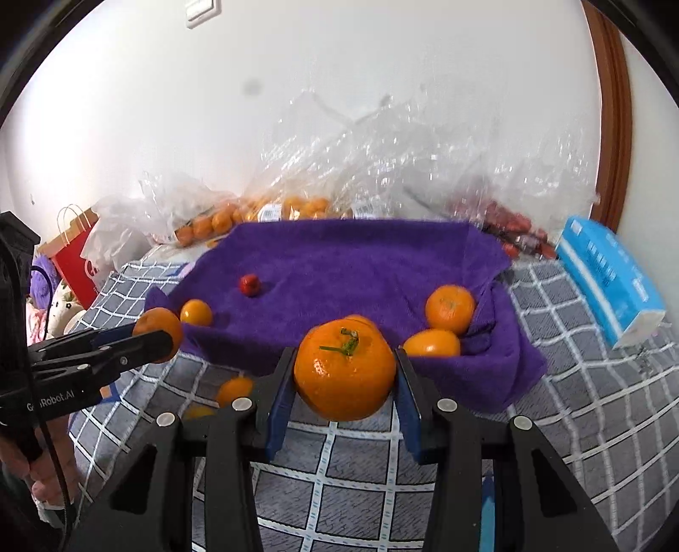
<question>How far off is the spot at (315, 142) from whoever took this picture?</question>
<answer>Estimated at 36.4cm.</answer>
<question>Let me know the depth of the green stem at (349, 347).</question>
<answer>I'd estimate 9.8cm.</answer>
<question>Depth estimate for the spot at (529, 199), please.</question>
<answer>Approximately 31.3cm.</answer>
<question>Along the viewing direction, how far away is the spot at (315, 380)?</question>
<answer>That's 9.3cm.</answer>
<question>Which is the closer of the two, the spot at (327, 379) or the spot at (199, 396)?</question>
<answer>The spot at (327, 379), by the look of it.</answer>
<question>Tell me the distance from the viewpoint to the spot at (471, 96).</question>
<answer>Its depth is about 20.6cm.</answer>
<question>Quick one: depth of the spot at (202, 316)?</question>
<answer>Roughly 22.7cm.</answer>
